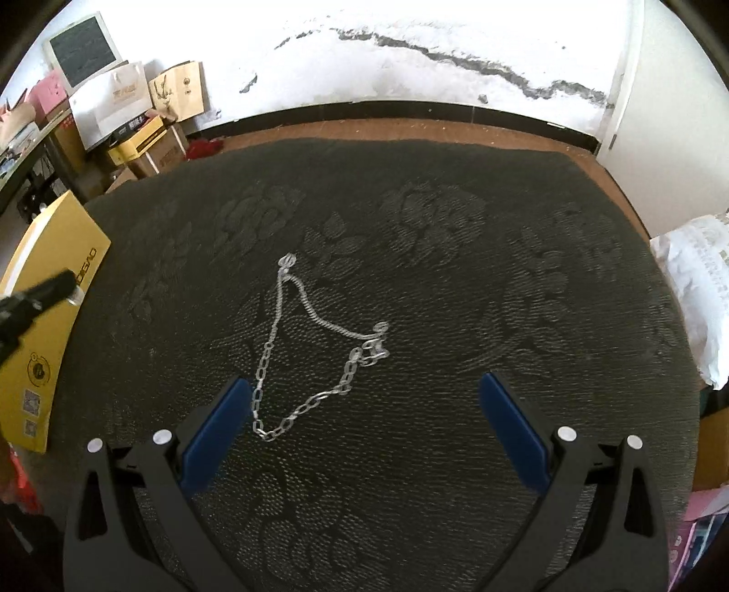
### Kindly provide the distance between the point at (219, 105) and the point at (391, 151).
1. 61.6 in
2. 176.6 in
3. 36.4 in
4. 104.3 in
1

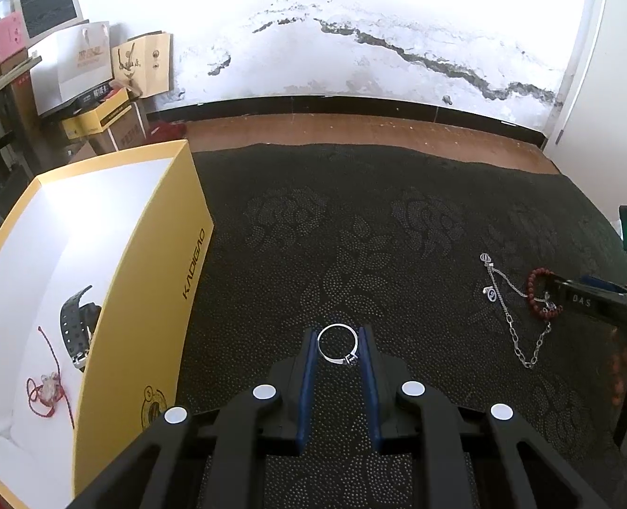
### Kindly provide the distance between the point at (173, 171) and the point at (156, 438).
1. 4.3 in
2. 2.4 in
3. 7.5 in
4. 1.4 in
3

